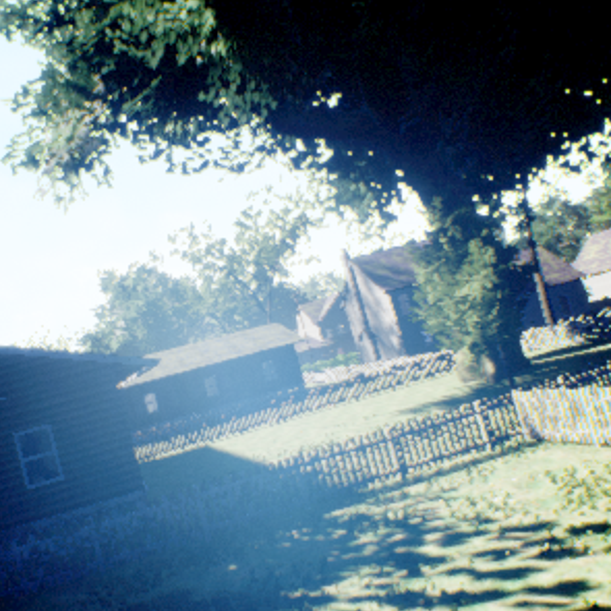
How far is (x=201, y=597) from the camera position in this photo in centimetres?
1120

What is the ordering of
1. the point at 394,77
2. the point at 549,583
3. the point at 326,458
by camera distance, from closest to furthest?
the point at 549,583, the point at 326,458, the point at 394,77

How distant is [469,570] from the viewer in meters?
10.0

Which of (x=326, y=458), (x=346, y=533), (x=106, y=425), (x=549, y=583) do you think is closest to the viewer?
(x=549, y=583)

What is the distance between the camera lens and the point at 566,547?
10130 millimetres

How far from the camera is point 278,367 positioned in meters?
54.5

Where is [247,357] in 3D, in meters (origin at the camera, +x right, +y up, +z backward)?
(-5.06, -4.34, -53.76)

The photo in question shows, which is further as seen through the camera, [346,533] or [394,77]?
[394,77]

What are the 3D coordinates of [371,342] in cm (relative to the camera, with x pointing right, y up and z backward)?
(605, -395, -6852)

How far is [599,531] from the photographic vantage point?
1053 cm

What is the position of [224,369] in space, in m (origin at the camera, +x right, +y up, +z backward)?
(-6.83, -5.30, -52.99)

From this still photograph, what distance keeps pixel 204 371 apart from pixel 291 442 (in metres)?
25.0

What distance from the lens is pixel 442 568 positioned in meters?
10.3

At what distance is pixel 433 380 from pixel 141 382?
21.9m

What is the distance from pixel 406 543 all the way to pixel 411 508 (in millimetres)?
2227

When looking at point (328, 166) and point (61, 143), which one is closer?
point (61, 143)

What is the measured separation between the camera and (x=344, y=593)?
10.0 metres

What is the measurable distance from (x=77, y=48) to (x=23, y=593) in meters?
28.9

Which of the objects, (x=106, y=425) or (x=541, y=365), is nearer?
(x=106, y=425)

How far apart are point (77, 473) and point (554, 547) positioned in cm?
1225

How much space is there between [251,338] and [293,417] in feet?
58.8

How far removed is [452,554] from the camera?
10.8 m

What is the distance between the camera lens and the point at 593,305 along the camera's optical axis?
7308cm
